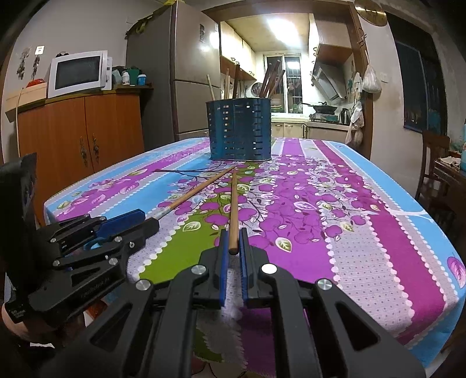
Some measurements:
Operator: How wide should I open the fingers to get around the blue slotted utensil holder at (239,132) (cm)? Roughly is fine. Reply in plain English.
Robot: The breadth of the blue slotted utensil holder at (239,132) is about 14 cm.
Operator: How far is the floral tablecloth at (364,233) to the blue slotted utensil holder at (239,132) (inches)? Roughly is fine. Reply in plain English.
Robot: Straight-line distance, the floral tablecloth at (364,233) to the blue slotted utensil holder at (239,132): 12 in.
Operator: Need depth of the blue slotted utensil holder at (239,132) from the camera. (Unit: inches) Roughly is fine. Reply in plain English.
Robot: The depth of the blue slotted utensil holder at (239,132) is 14 in.
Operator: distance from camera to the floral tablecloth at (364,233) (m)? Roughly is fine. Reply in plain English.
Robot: Seen from the camera, the floral tablecloth at (364,233) lies at a depth of 0.14 m.
